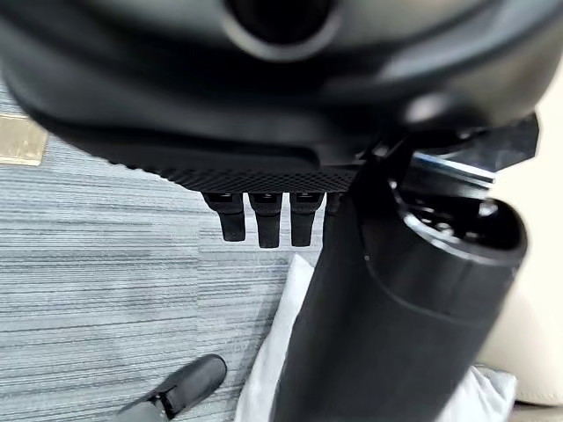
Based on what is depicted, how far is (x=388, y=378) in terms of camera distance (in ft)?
0.210

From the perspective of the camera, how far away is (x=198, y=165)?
68 millimetres

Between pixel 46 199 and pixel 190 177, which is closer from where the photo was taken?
pixel 190 177

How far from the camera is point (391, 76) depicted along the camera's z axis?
0.046 m

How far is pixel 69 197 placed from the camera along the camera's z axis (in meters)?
0.584

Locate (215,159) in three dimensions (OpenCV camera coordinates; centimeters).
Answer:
(-1.9, -1.5, 6.5)

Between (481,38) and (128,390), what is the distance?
722mm

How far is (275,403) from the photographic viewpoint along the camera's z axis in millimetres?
100

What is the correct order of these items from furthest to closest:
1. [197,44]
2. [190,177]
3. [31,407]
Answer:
1. [31,407]
2. [190,177]
3. [197,44]

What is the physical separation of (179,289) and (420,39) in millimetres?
661

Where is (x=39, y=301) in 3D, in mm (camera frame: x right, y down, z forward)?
(-509, 159, 529)

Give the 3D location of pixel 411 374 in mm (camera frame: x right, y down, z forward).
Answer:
(27, 36, 62)

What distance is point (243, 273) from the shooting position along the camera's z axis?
664 millimetres

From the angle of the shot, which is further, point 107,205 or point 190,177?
point 107,205

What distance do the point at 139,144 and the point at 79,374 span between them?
2.239ft

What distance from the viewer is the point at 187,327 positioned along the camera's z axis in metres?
0.598

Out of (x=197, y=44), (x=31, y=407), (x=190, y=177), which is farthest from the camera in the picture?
(x=31, y=407)

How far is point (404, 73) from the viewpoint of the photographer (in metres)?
0.046

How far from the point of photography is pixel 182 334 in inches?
23.27

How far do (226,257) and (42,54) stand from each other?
638 millimetres

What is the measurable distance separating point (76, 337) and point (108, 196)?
0.978 feet

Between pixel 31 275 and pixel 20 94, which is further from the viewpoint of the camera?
pixel 31 275

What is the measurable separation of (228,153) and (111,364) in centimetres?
67.1
